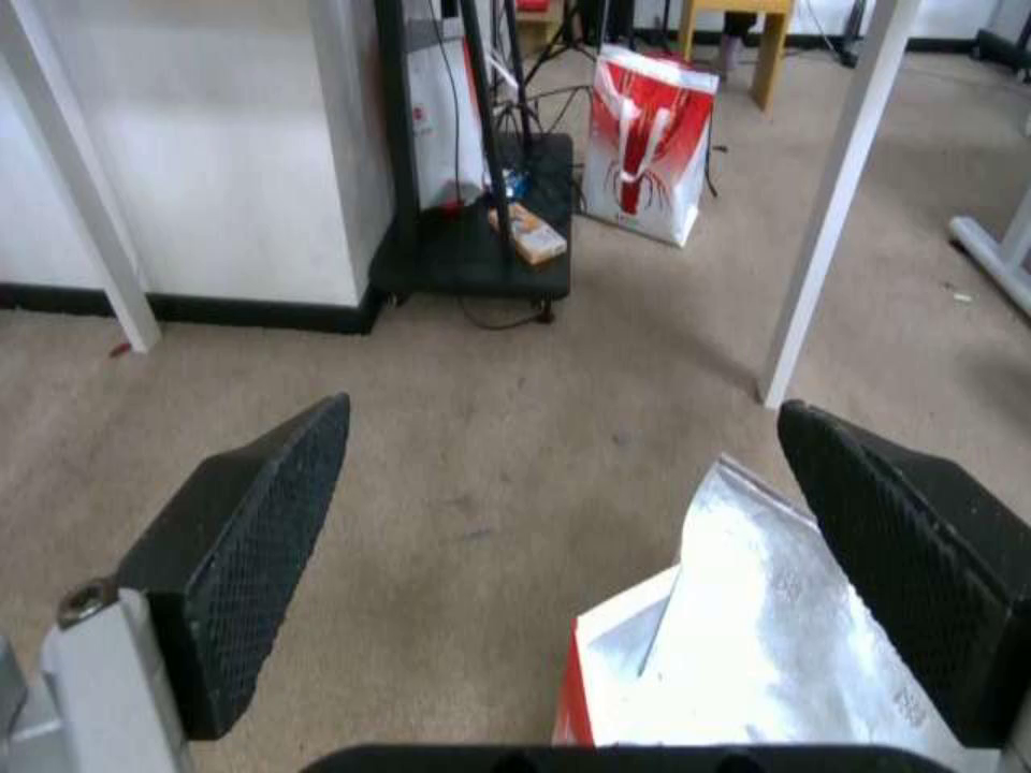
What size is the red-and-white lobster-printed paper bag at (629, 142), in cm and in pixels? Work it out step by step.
True size ≈ 28.0 cm
Endpoints: (589, 137), (704, 154)
Size in the image = sqrt((704 - 589)^2 + (154 - 137)^2) = 116 px
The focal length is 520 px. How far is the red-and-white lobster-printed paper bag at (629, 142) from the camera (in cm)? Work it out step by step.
Depth = focal length * true size / size in the image = 520 * 28.0 / 116 = 125.5 cm
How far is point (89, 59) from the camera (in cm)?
85.1
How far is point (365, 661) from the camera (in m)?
0.65
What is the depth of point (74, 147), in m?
0.86
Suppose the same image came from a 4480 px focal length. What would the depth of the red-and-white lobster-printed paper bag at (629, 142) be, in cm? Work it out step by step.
Depth = focal length * true size / size in the image = 4480 * 28.0 / 116 = 1081.4 cm
